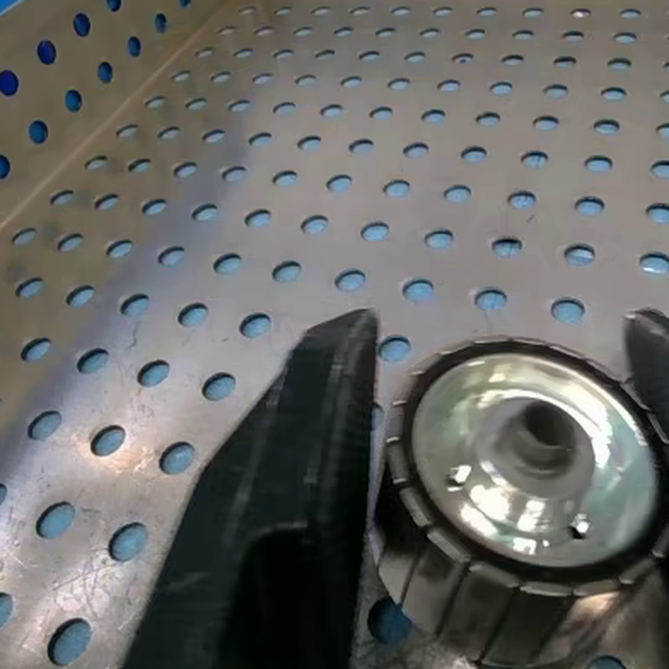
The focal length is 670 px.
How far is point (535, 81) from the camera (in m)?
0.186
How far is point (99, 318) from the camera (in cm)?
14.7
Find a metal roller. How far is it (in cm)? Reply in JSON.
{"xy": [529, 502], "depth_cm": 7.4}
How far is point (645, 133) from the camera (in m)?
0.164
